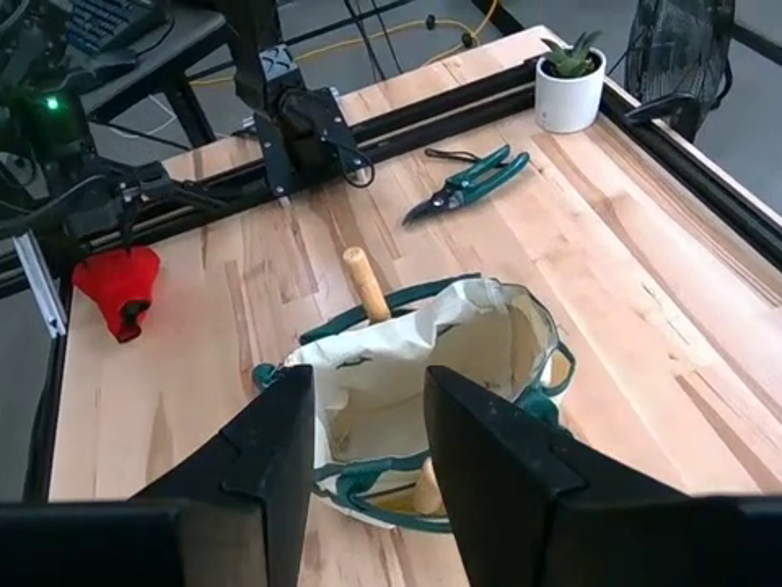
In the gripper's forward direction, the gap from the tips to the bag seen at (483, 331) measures 0.263 metres.
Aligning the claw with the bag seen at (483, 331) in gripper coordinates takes 0.104 metres right and 0.110 metres down.
